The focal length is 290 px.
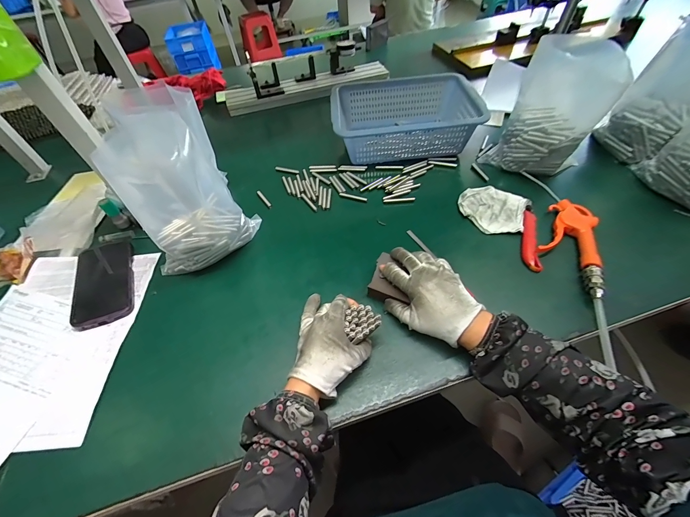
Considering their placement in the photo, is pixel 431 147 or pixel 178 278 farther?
pixel 431 147

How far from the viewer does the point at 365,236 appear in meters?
0.520

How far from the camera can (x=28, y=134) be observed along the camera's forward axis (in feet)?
2.355

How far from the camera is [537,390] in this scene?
314mm

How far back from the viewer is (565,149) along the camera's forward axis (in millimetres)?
535

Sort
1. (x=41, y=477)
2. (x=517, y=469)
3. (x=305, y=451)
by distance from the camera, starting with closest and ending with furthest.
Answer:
(x=305, y=451) → (x=41, y=477) → (x=517, y=469)

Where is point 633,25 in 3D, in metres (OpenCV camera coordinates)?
(0.927, -0.748, 0.941)

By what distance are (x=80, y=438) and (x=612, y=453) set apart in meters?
0.570

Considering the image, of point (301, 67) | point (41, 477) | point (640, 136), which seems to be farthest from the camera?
point (301, 67)

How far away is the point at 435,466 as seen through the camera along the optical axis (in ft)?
1.561

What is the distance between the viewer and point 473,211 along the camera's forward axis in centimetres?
51.7

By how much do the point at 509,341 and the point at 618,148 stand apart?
569mm

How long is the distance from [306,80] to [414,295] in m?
0.832

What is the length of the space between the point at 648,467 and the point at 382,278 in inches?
11.85

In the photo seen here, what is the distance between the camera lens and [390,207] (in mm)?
558

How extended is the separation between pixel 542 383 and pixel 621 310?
0.608 metres

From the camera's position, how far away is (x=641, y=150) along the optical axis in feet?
1.901

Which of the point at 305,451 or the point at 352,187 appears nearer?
the point at 305,451

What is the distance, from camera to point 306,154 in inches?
27.28

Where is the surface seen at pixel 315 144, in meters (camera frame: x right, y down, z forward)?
(-0.072, -0.281, 0.723)

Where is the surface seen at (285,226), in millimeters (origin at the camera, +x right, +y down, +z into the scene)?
(-112, -60, 551)

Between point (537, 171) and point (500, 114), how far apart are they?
253 mm

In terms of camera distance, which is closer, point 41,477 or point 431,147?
point 41,477
